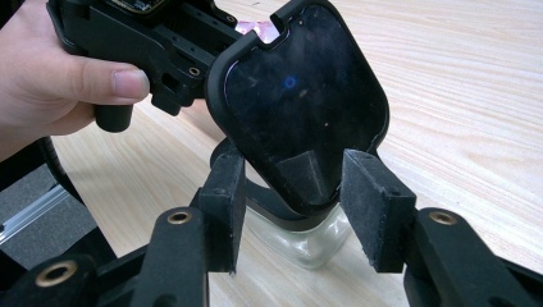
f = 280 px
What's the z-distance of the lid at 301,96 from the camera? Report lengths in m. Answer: ~0.122 metres.
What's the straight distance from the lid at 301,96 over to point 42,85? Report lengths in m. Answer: ~0.132 metres.
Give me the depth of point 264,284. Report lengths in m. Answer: ~0.190 metres.
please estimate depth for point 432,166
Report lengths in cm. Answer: ~22.0 centimetres.
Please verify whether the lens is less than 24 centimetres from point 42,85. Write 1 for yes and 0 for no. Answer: 1
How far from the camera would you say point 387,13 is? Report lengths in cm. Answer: ~37.4 centimetres.
